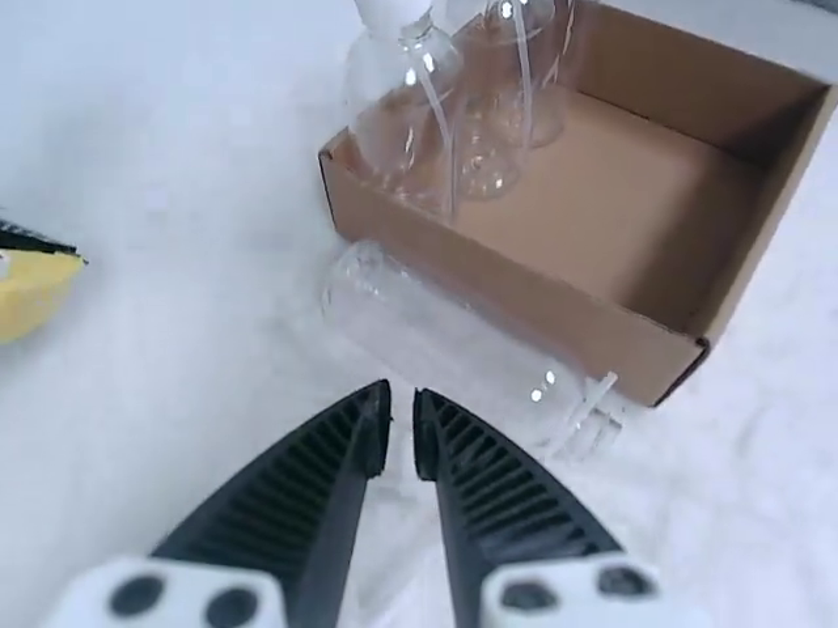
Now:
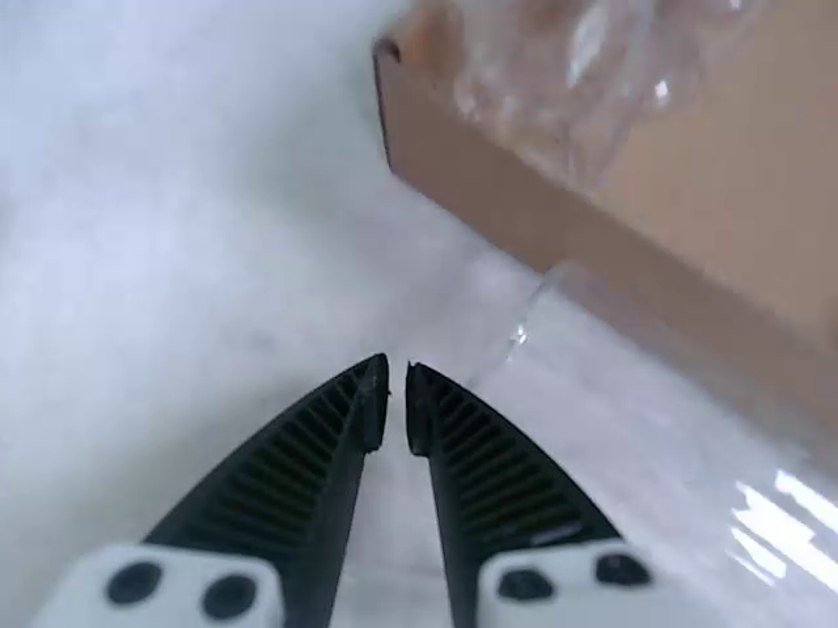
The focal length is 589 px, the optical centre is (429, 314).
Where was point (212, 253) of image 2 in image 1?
[234, 284]
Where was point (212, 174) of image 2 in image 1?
[232, 239]
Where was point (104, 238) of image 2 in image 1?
[162, 280]
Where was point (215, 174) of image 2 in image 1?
[234, 239]
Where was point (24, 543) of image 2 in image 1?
[114, 461]
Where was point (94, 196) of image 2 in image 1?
[155, 256]
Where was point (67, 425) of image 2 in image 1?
[142, 390]
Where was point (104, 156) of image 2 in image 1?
[160, 233]
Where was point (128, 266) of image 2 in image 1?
[179, 295]
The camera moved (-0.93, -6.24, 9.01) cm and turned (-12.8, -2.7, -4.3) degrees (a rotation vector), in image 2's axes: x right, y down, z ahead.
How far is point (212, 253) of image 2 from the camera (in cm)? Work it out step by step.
Same point in image 1: (234, 284)
Lens distortion: small
Corrected for the turn = (234, 284) rotated by (12.8, 2.7, 4.3) degrees = (265, 136)
Shift in y = 136 - 253 = -117 px
Pixels from centre = 136 - 314 = -178 px
Depth = (focal length · move down - pixels from centre · move ahead) / shift = (589 · (-6.24) - (-178) · 9.01) / (-117) = (-3675.36 - (-1603.78)) / (-117) = -2071.58 / (-117) = 17.7 cm
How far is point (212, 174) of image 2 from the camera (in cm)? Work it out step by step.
Same point in image 1: (232, 239)
Lens distortion: small
Corrected for the turn = (232, 239) rotated by (12.8, 2.7, 4.3) degrees = (263, 87)
Shift in y = 87 - 174 = -87 px
Pixels from centre = 87 - 314 = -227 px
Depth = (focal length · move down - pixels from centre · move ahead) / shift = (589 · (-6.24) - (-227) · 9.01) / (-87) = (-3675.36 - (-2045.27)) / (-87) = -1630.09 / (-87) = 18.7 cm
